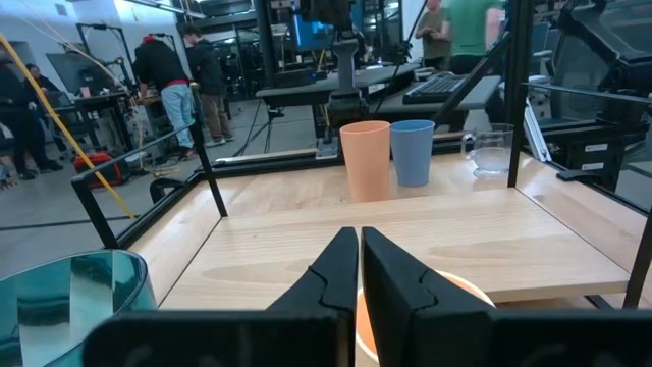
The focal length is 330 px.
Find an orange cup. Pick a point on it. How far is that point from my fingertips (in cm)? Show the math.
Where the fingertips would meet: at (359, 244), depth ~ 11.0 cm
Orange cup: at (365, 136), depth ~ 48.5 cm
Ahead = object depth - fingertip depth = 48.5 - 11.0 = 37.5 cm
Right of the fingertips ~ 4.3 cm
Down from the fingertips ~ -9.4 cm
Total distance = sqrt(ahead**2 + right**2 + down**2) = sqrt(37.5**2 + 4.3**2 + (-9.4)**2) = 38.9 cm
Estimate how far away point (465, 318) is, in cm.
4.2
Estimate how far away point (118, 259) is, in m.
0.160
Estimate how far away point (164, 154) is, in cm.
471.8
